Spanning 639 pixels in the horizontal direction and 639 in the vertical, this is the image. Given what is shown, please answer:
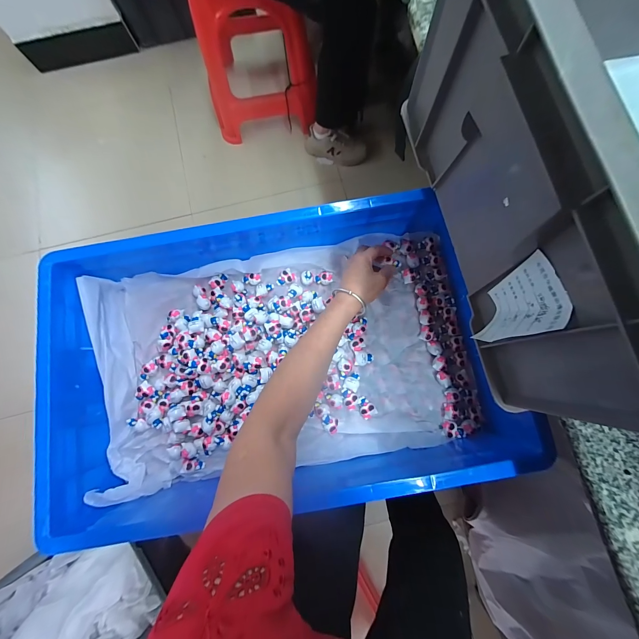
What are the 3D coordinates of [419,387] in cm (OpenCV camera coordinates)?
(17.1, 11.7, 48.7)

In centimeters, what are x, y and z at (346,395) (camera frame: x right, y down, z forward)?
(4.6, 12.8, 47.5)

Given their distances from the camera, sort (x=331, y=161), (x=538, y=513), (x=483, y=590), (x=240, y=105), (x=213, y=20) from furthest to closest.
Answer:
(x=331, y=161) > (x=240, y=105) > (x=213, y=20) > (x=483, y=590) > (x=538, y=513)

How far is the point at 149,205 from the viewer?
1128 millimetres

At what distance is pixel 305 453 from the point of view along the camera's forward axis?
1.509 ft

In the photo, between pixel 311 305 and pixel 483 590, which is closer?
pixel 311 305

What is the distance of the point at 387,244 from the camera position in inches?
20.33

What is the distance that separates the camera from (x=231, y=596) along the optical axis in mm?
179

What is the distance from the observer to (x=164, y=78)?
1.22 metres

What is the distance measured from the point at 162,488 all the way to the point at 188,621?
352 millimetres

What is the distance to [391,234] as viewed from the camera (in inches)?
20.09

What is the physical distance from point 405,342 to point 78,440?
53.3 cm

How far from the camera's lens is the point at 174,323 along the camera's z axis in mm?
500

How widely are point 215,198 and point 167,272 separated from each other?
0.78 meters

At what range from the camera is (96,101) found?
1223mm

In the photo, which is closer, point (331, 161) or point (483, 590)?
point (483, 590)

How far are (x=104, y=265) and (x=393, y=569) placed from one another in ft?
2.44

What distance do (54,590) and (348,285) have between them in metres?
1.29

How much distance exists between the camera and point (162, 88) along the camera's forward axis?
3.975ft

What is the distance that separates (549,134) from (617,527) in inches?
12.73

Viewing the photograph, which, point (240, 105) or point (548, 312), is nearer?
point (548, 312)

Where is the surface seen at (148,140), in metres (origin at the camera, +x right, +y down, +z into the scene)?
(-0.702, -0.736, 1.164)

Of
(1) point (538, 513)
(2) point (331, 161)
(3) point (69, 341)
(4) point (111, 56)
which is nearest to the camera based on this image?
(3) point (69, 341)
